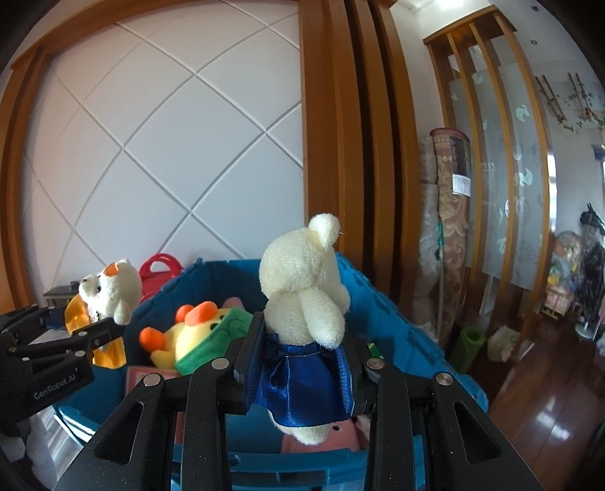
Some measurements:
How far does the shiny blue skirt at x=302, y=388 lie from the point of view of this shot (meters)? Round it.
0.08m.
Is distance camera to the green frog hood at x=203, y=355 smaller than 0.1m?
No.
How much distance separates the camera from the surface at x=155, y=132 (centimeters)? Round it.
Somewhere near 69cm.
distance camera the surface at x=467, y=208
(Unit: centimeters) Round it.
Its depth is about 88cm.
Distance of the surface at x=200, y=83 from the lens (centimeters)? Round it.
About 68cm from the camera.
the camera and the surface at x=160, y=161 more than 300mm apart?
Yes.
